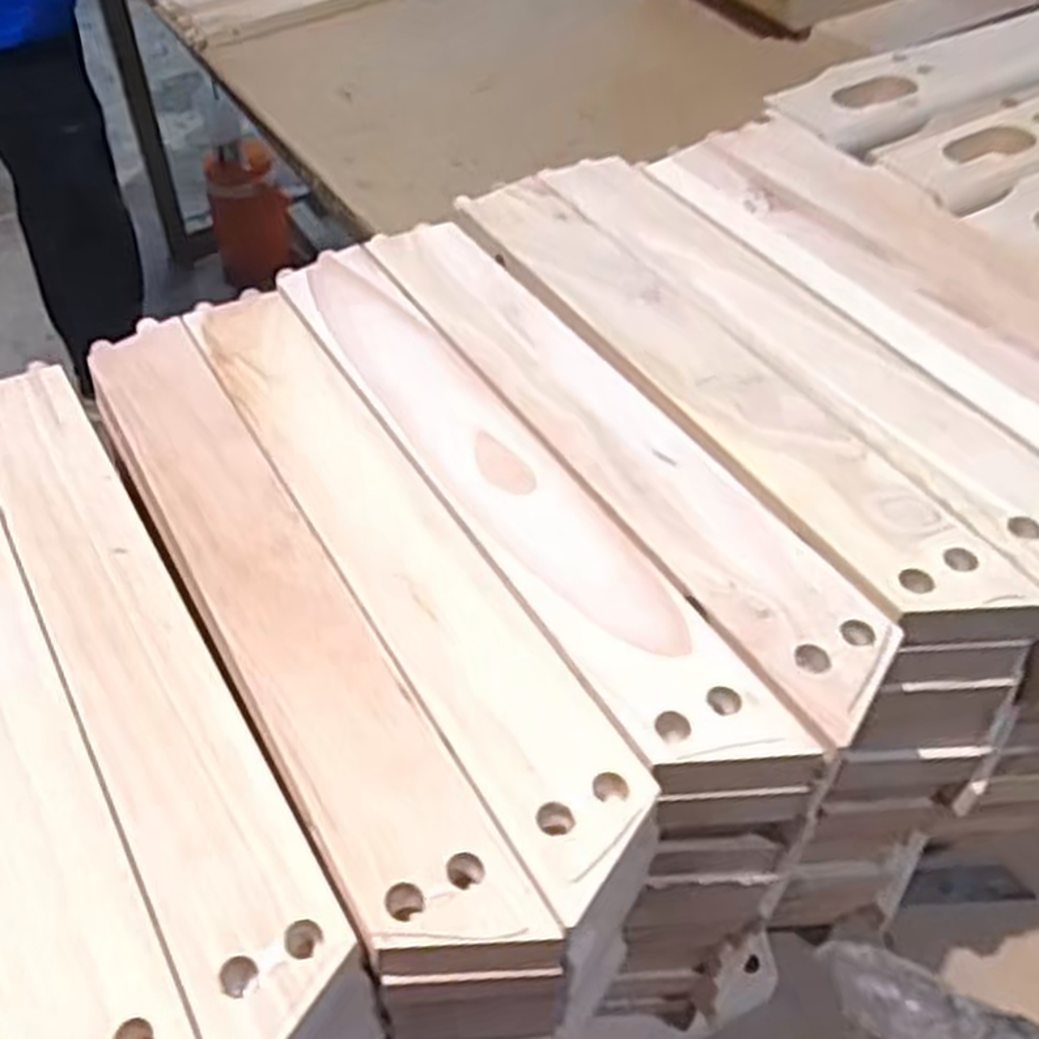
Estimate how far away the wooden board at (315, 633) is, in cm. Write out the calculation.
Endpoints: (96, 350), (483, 973)
Physical span ≈ 24.7 cm
Span in pixels = √((483 - 96)² + (973 - 350)²) = 733 px
Focal length ≈ 1020 px
Depth = focal length × physical span / span in pixels = 1020 × 24.7 / 733 = 34.4 cm
